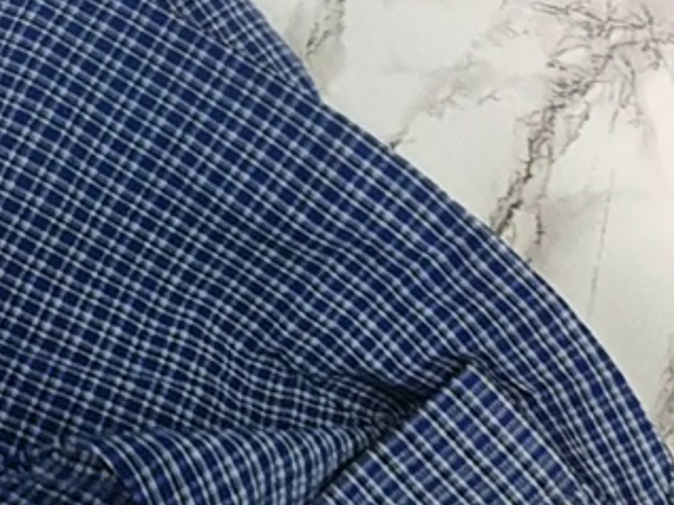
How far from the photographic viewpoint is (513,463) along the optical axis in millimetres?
194

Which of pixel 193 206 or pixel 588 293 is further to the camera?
pixel 588 293

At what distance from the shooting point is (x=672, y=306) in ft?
0.92

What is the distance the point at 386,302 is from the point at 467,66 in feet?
0.39

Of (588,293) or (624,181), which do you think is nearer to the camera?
(588,293)

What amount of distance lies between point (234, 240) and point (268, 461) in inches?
2.48

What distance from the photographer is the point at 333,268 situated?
0.658 feet

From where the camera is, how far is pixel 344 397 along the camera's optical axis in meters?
0.21

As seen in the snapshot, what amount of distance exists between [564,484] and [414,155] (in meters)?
0.12

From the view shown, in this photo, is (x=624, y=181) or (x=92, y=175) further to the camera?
(x=624, y=181)

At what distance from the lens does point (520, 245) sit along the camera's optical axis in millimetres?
260

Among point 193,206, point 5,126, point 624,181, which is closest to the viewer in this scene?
point 5,126

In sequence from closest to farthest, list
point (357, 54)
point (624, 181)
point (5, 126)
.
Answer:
point (5, 126) < point (357, 54) < point (624, 181)

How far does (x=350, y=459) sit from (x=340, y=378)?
0.03 metres

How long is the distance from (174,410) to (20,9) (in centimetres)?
11.8

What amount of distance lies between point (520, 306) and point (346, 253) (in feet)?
0.17

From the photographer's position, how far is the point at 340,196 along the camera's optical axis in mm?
196

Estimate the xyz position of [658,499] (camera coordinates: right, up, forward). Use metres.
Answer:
(0.099, -0.073, 0.194)

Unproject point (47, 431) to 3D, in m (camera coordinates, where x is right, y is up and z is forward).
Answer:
(-0.070, -0.044, 0.161)

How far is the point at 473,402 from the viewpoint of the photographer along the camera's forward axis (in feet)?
0.64

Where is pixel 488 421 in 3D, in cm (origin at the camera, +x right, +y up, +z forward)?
(4.3, -4.7, 19.5)

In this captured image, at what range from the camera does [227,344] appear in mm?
202

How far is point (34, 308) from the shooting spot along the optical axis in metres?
0.17
